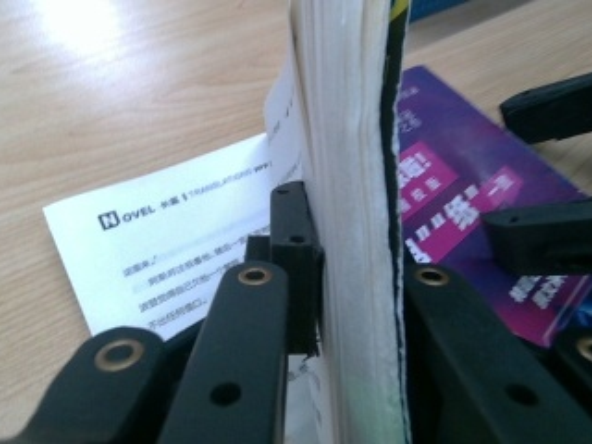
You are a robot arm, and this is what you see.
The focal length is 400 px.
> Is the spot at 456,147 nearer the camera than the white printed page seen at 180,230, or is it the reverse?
The white printed page seen at 180,230.
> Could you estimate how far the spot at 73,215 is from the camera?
About 0.147 meters.
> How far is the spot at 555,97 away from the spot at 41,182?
About 0.211 meters.
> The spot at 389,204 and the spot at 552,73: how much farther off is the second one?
About 0.153 meters.
